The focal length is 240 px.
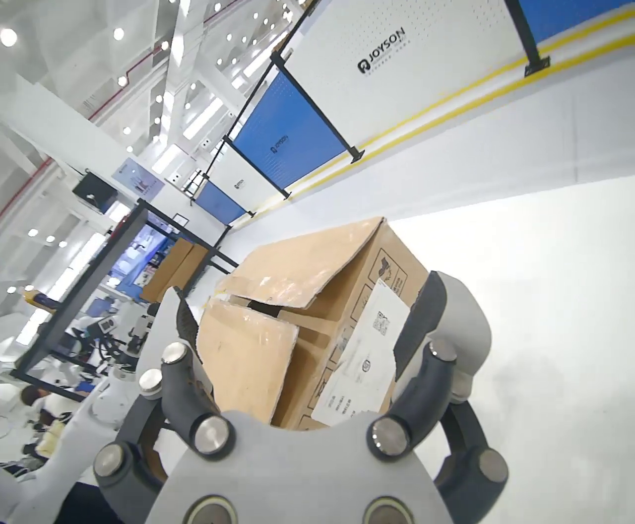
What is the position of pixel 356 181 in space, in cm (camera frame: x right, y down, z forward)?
(41.9, -73.6, 222.6)

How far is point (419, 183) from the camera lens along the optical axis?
5.069 ft

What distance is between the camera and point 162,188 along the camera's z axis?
156.42 inches

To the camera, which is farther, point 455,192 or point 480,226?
point 455,192

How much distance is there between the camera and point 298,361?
199 millimetres

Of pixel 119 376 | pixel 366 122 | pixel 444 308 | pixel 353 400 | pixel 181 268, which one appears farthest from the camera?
pixel 366 122

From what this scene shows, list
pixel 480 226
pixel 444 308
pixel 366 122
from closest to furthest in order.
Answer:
1. pixel 444 308
2. pixel 480 226
3. pixel 366 122

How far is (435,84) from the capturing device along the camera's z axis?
1674mm

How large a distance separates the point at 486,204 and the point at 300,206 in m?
2.76

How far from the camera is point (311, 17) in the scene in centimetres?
160.9

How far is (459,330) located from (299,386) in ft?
0.48

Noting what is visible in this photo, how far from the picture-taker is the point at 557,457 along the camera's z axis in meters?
0.16

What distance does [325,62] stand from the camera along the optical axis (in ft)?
6.00

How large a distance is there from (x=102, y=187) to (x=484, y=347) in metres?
5.14

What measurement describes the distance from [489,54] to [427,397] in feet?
7.19

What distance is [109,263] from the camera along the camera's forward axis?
98.6 cm

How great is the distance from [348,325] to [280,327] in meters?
0.06

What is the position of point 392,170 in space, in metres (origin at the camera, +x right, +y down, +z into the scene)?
(0.640, -0.715, 1.881)

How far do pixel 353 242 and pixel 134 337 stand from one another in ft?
1.77

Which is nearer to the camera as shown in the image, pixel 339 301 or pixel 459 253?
pixel 339 301

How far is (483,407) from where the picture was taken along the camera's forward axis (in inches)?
8.62

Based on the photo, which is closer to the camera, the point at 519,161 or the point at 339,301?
the point at 339,301

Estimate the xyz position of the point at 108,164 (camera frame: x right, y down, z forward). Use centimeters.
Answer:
(-314.2, -151.6, 357.4)
